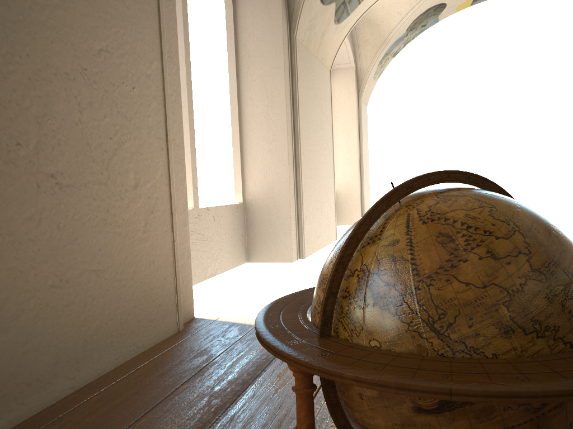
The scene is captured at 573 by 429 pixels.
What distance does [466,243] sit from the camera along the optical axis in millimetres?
1291

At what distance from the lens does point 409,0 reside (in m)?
14.6

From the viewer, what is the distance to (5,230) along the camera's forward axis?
3.05 metres

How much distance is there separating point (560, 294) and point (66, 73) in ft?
11.5

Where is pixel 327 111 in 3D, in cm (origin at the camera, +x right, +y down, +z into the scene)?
(96, -267, 1175)

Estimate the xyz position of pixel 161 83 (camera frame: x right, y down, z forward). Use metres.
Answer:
(-1.21, -1.36, 4.79)

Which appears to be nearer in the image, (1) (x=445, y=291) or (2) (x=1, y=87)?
(1) (x=445, y=291)

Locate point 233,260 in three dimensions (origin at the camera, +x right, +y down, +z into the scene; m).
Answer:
(-0.94, 0.63, 8.83)

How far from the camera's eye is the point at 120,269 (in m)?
4.13

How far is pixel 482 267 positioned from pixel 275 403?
7.63ft

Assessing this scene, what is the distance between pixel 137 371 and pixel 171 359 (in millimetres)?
329

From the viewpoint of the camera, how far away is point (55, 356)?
135 inches

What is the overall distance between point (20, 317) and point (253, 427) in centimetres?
163

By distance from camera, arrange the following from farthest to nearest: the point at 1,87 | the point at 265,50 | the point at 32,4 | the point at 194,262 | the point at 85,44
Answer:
the point at 265,50 → the point at 194,262 → the point at 85,44 → the point at 32,4 → the point at 1,87

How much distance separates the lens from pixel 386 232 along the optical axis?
1.42 meters

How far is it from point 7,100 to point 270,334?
2.59m

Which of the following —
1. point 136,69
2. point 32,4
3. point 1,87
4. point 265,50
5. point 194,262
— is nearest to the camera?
point 1,87

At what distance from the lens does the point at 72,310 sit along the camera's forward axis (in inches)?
141

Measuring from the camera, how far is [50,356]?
338 centimetres

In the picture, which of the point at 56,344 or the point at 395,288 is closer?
the point at 395,288

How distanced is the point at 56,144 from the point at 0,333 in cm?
131

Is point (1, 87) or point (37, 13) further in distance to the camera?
point (37, 13)

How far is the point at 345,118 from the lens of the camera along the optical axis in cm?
1650
